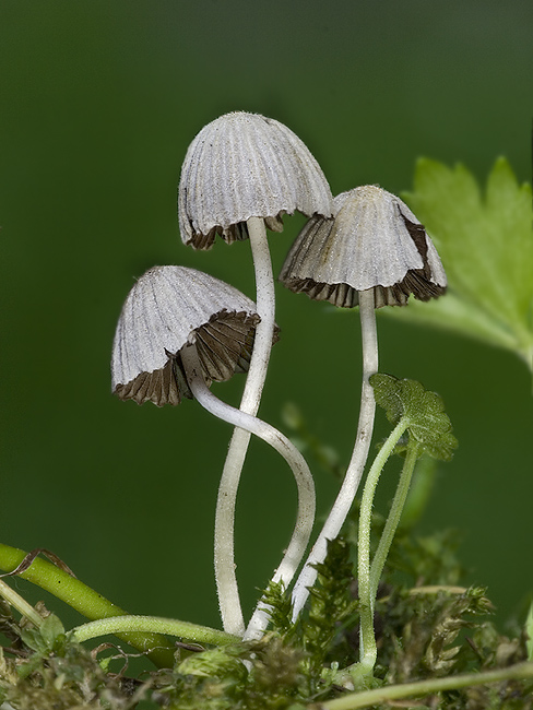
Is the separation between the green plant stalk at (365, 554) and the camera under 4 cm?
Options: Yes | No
No
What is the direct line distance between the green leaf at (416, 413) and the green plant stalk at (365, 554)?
1 cm.
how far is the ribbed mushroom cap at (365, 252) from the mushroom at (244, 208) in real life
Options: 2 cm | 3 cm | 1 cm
1 cm
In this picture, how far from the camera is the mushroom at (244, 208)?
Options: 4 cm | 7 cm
7 cm
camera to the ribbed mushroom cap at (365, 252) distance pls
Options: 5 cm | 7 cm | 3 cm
7 cm
